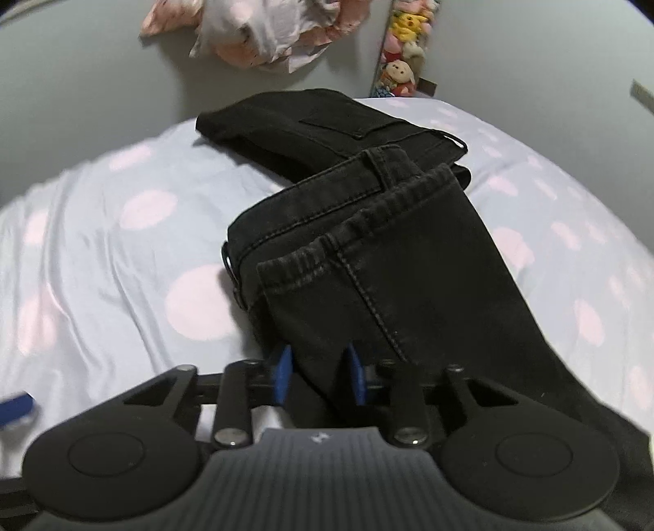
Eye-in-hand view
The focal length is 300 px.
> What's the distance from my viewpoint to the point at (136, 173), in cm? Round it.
Looks like 32 cm.
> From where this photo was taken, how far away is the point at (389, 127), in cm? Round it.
It's 34 cm away.
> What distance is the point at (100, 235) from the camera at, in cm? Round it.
24 cm from the camera.
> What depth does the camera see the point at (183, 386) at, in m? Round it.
Its depth is about 0.08 m.
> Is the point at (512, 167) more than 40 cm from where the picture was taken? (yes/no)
yes
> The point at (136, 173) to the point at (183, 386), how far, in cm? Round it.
About 35 cm, straight-line.
